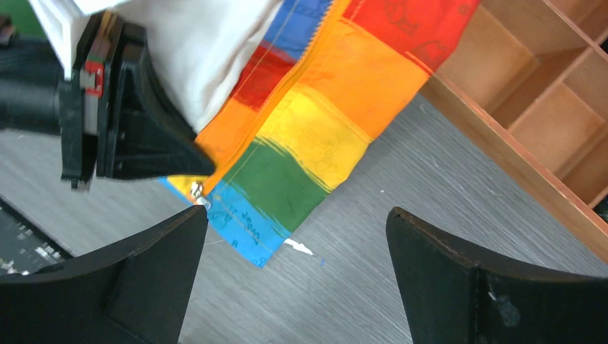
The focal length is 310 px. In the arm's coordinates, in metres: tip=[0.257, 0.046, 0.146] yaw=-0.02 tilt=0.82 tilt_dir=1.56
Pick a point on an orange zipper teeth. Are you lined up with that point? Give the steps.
Orange zipper teeth: at (264, 110)
Where the gripper would land, going straight down: (296, 190)
Offset right in the image ≈ -0.024 m
Offset up in the image ≈ 0.065 m
Image right, in the arm's axes = (cos(yaw), sin(yaw)) = (cos(-0.02), sin(-0.02)) = (1.000, -0.020)
Image up, in the arm's axes = (-sin(yaw), cos(yaw)) = (0.020, 1.000)
Move = offset right × image right + offset up × image up = -0.024 × (1.000, -0.020) + 0.065 × (0.020, 1.000) = (-0.023, 0.065) m
Target = tip + move = (0.257, 0.046) + (-0.023, 0.065) = (0.234, 0.111) m
Length of the move = √((-0.023)² + 0.065²) = 0.069 m
Lined up (within 0.02 m)? 0.069 ≥ 0.02, so no
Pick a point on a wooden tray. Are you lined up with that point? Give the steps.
Wooden tray: at (518, 86)
Where the gripper would land, going straight down: (296, 190)
Offset right in the image ≈ 0.189 m
Offset up in the image ≈ 0.090 m
Image right, in the arm's axes = (cos(yaw), sin(yaw)) = (cos(-0.02), sin(-0.02)) = (1.000, -0.020)
Image up, in the arm's axes = (-sin(yaw), cos(yaw)) = (0.020, 1.000)
Move = offset right × image right + offset up × image up = 0.189 × (1.000, -0.020) + 0.090 × (0.020, 1.000) = (0.191, 0.086) m
Target = tip + move = (0.257, 0.046) + (0.191, 0.086) = (0.448, 0.132) m
Length of the move = √(0.191² + 0.086²) = 0.209 m
Lined up (within 0.02 m)? 0.209 ≥ 0.02, so no
